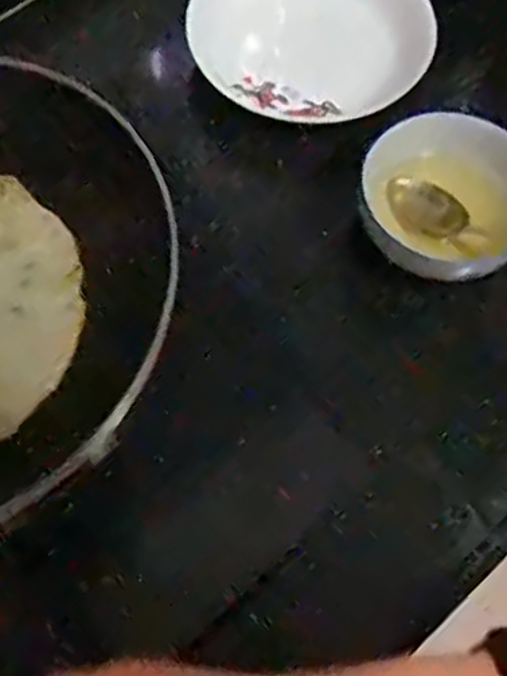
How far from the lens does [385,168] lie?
621 millimetres

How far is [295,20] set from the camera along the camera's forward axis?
2.249 ft

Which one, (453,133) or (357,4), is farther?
(357,4)

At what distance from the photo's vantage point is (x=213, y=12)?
65.7 centimetres

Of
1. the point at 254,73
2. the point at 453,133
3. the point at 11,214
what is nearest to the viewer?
the point at 11,214

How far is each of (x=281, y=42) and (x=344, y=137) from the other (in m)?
0.116

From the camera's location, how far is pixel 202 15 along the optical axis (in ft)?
2.143

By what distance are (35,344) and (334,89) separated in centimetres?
36.0

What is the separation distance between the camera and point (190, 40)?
64.9 cm

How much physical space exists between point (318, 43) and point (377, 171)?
0.477 ft

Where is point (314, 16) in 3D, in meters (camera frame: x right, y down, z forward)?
(0.051, -0.272, 0.693)

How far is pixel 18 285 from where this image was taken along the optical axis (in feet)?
1.559

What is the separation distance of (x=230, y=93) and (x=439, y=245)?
203 millimetres

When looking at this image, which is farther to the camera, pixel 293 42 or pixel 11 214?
pixel 293 42

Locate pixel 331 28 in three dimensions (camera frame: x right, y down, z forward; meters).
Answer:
(0.066, -0.263, 0.697)

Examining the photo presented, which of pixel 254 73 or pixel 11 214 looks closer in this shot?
pixel 11 214

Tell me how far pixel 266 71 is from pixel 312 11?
72 mm

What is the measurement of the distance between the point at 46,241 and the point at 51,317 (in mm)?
51

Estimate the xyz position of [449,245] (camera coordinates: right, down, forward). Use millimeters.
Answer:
(143, -68, 615)

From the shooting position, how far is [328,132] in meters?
0.626

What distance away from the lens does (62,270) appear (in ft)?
1.585

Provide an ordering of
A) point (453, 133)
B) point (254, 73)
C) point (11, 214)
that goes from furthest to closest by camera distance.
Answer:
point (254, 73) > point (453, 133) > point (11, 214)

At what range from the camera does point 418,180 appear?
2.031ft
